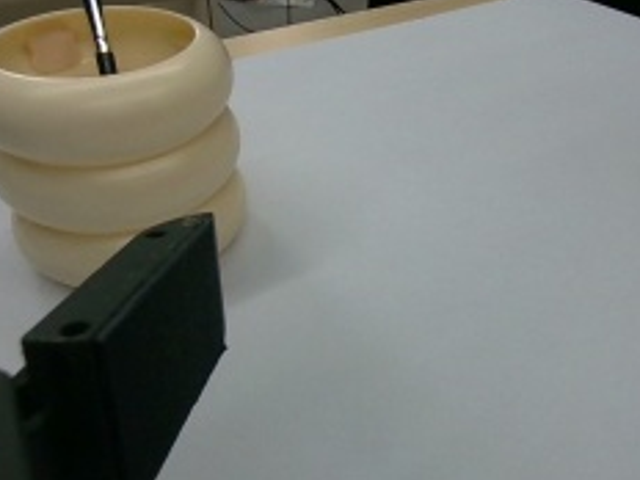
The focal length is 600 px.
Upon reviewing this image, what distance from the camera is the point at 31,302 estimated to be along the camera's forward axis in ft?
0.906

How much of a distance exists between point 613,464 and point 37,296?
244 millimetres

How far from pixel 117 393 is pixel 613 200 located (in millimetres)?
326

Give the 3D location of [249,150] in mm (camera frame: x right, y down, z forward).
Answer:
(-42, -55, 374)

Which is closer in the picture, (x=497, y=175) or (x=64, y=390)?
(x=64, y=390)

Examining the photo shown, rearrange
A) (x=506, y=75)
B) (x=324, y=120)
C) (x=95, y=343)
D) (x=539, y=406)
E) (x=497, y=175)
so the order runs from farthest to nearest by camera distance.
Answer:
(x=506, y=75), (x=324, y=120), (x=497, y=175), (x=539, y=406), (x=95, y=343)

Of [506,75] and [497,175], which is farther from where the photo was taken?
[506,75]

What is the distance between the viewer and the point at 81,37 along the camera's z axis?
287mm

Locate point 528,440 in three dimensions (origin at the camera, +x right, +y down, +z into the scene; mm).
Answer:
(76, 73, 213)

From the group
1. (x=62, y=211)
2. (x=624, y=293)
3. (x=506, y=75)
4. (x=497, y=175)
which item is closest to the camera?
(x=62, y=211)

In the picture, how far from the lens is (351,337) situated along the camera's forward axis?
0.835 ft

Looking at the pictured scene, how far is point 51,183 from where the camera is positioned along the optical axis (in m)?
0.239

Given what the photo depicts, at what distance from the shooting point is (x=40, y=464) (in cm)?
7.1

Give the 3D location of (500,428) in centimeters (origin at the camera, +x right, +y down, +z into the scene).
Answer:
(6.7, 6.9, 21.7)

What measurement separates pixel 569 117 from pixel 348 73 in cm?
17.2

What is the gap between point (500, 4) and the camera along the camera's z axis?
1.994 ft

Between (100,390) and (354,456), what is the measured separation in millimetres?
158

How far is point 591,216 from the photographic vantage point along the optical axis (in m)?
0.318

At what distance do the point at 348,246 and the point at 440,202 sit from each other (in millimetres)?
65

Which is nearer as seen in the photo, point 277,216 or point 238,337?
point 238,337

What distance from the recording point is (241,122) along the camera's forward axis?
404mm

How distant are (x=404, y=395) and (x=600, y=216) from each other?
0.552ft

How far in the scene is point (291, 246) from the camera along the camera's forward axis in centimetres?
30.3
